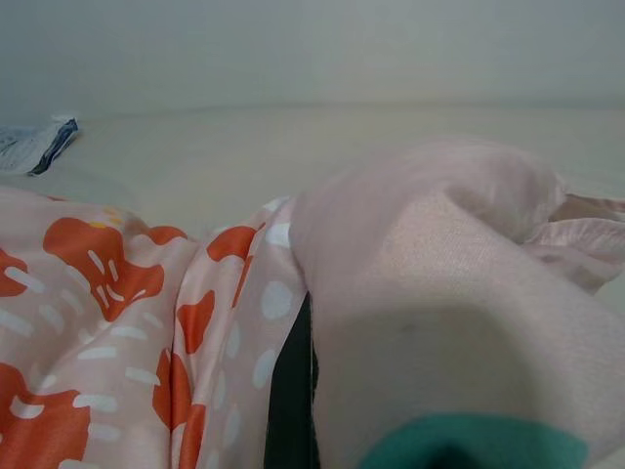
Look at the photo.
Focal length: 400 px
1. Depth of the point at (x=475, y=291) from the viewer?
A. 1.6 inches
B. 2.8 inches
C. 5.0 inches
B.
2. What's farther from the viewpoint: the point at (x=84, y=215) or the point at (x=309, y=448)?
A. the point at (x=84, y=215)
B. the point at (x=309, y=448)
A.
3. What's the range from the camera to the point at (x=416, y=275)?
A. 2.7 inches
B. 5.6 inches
A.
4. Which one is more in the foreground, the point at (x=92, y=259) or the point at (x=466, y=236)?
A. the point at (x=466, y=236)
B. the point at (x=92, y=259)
A.
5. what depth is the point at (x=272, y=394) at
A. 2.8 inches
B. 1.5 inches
A.
